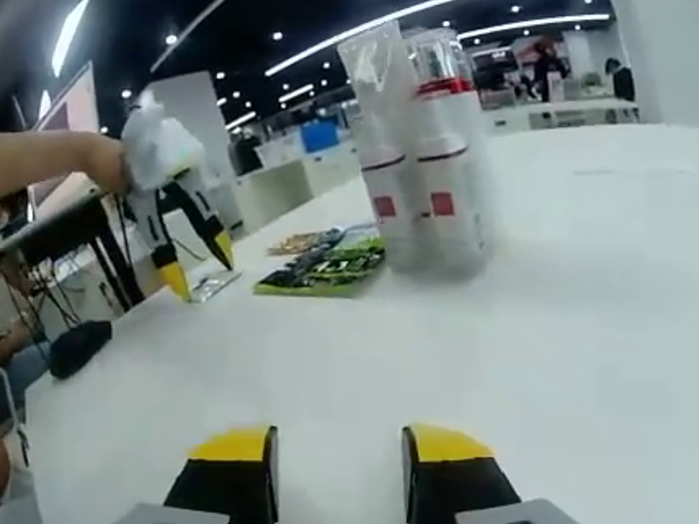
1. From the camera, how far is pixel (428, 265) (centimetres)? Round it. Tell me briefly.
Seen from the camera, pixel (428, 265) lies at a depth of 26 cm.
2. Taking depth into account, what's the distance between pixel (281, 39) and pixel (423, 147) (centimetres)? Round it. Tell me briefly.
Going straight from pixel (281, 39) to pixel (423, 147) covers 529 cm.
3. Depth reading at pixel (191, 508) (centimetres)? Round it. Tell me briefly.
The camera sees pixel (191, 508) at a depth of 6 cm.
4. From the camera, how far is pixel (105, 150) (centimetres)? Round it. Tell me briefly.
Pixel (105, 150) appears at a camera distance of 29 cm.
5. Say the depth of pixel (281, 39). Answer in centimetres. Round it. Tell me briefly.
From where the picture was taken, pixel (281, 39) is about 427 cm away.
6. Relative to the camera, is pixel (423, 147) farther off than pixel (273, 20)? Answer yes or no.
No.
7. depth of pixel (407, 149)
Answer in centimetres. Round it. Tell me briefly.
Measured from the camera, pixel (407, 149) is 24 cm away.
